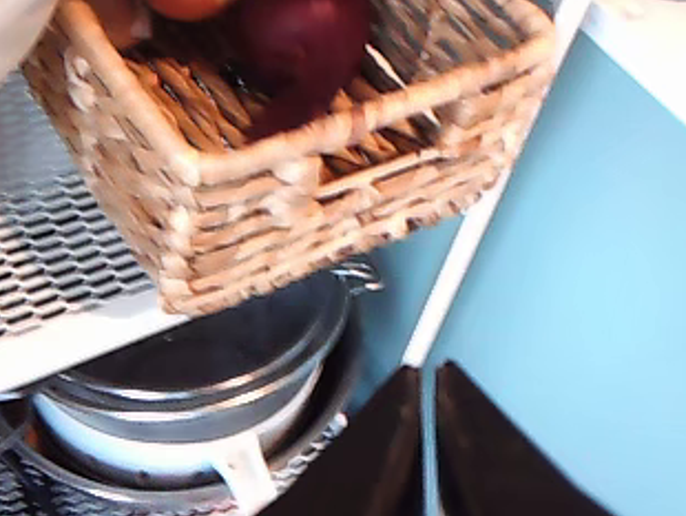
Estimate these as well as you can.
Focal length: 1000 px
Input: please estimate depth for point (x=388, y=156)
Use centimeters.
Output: Around 44.7 centimeters.
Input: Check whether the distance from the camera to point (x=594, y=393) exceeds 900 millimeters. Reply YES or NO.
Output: NO.
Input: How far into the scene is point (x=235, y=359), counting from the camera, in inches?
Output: Around 25.0 inches.
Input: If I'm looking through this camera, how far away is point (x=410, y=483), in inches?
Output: Around 4.3 inches.
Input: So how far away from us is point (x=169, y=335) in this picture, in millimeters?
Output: Around 660 millimeters.
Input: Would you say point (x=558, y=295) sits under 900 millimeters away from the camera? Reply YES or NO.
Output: YES.
